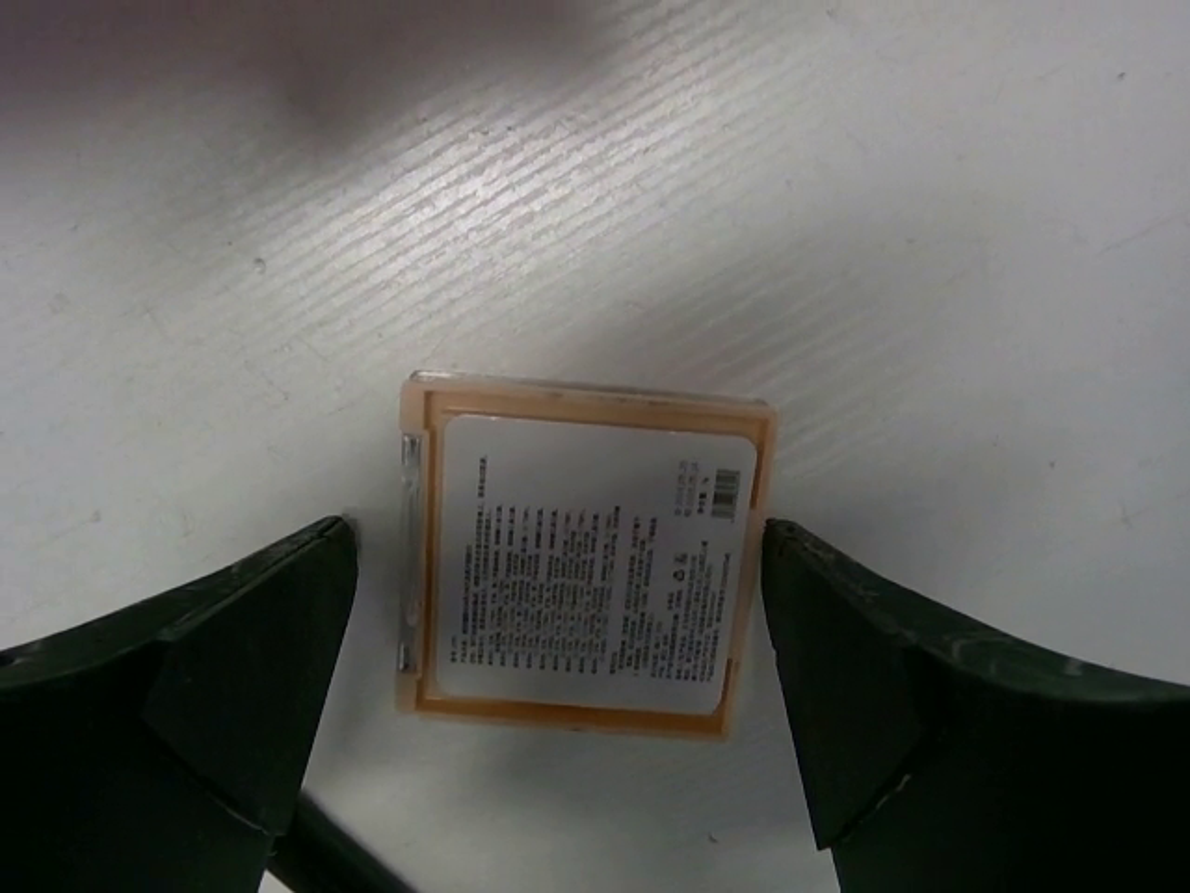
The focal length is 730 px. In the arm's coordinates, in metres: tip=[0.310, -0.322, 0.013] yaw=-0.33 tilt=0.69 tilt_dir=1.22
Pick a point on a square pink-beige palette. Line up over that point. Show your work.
Square pink-beige palette: pixel (588, 570)
Going straight down, the gripper lands at: (554, 535)
Error right in the image ≈ 0.007 m
Error up in the image ≈ -0.006 m
Image right, in the arm's axes = (cos(yaw), sin(yaw)) = (cos(-0.33), sin(-0.33)) = (0.946, -0.324)
Image up, in the arm's axes = (-sin(yaw), cos(yaw)) = (0.324, 0.946)
Move = error right × image right + error up × image up = 0.007 × (0.946, -0.324) + (-0.006) × (0.324, 0.946) = (0.005, -0.008) m
New position = tip + move = (0.310, -0.322) + (0.005, -0.008) = (0.315, -0.330) m
Length of the move = √(0.005² + (-0.008)²) = 0.009 m
Lined up before the move (within 0.02 m)? 0.009 < 0.02, so yes
